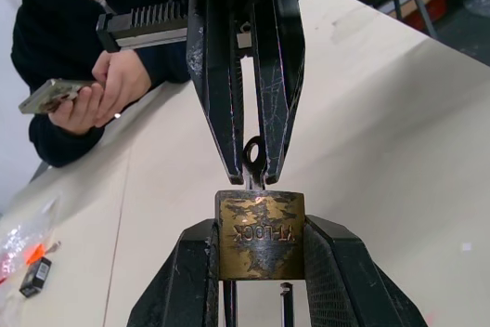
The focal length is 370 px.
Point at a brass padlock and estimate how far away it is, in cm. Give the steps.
Location: (260, 221)
Endpoints: (260, 190), (260, 279)
Apparent span = 279 - 190 = 89 px
True span ~ 2.4 cm
Distance = focal length * true span / apparent span = 370 * 2.4 / 89 = 10.0 cm
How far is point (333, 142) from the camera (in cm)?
30.3
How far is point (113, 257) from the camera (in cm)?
41.9
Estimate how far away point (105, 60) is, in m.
0.601
